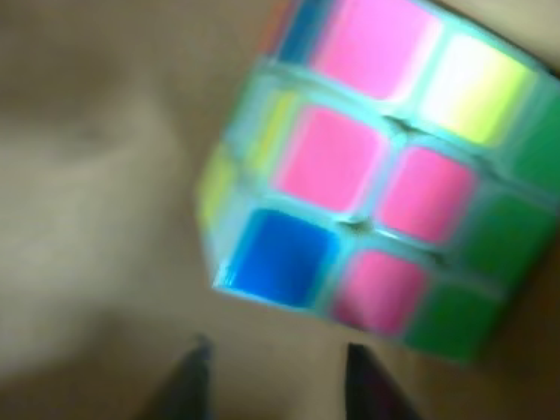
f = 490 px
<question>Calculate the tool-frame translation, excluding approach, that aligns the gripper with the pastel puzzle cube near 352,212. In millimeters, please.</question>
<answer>You'd move 16 mm to the right and 32 mm up.</answer>
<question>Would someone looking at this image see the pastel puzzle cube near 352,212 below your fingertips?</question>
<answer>No.</answer>
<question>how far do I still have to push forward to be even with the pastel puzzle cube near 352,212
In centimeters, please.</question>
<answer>That'd be 0.7 cm.</answer>
